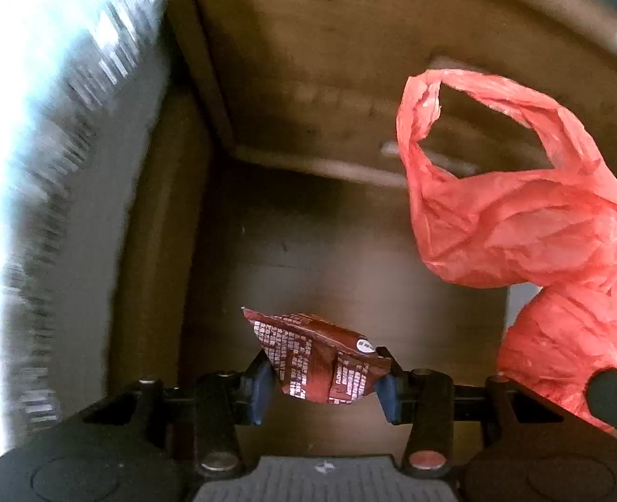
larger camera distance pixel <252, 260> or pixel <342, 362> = Pixel <252, 260>.
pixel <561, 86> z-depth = 20.1 cm.
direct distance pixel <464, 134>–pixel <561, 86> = 12.5 cm.
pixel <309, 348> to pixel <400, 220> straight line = 44.0 cm.
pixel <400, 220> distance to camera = 51.8 cm.
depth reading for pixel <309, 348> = 10.7 cm.
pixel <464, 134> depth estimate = 31.9 cm.
